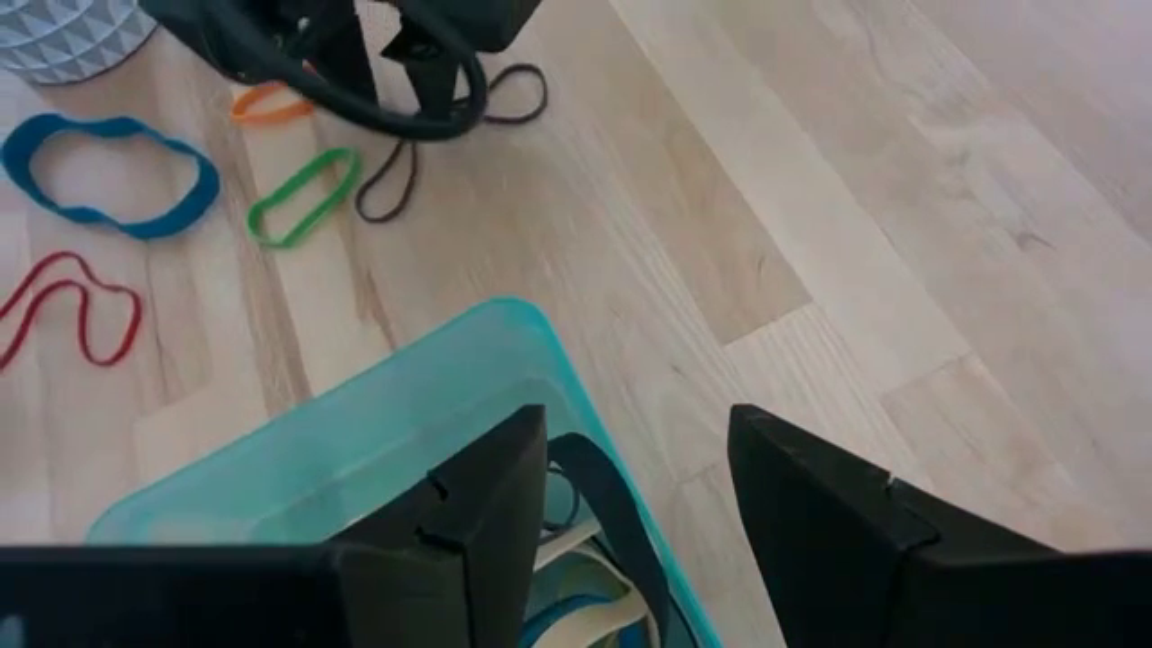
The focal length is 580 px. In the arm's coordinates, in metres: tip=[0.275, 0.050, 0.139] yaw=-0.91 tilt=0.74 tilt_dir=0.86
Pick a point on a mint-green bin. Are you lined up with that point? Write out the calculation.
Mint-green bin: pixel (362, 432)
Going straight down, the gripper lands at: (665, 493)
Gap right in the picture: about -0.139 m
Gap up in the picture: about 0.028 m
Picture right, in the arm's axes = (cos(yaw), sin(yaw)) = (cos(-0.91), sin(-0.91)) = (0.614, -0.790)
Picture up, in the arm's axes = (-sin(yaw), cos(yaw)) = (0.790, 0.614)
Move = gap right * picture right + gap up * picture up = -0.139 * (0.614, -0.790) + 0.028 * (0.790, 0.614) = (-0.063, 0.127) m
Goal = tip + move = (0.275, 0.050) + (-0.063, 0.127) = (0.212, 0.177) m
Length of the move = sqrt((-0.063)^2 + 0.127^2) = 0.142 m
Lined up (within 0.02 m)? 0.142 >= 0.02, so no
